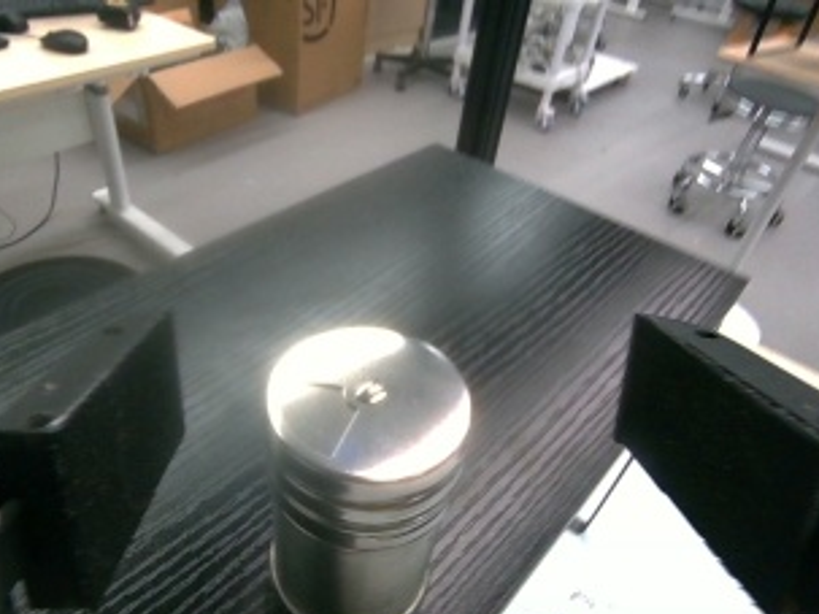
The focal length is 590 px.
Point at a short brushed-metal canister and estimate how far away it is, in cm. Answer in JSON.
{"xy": [371, 407], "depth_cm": 10.8}
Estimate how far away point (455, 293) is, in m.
0.264
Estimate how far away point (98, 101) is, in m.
1.506
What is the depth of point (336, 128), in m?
2.475
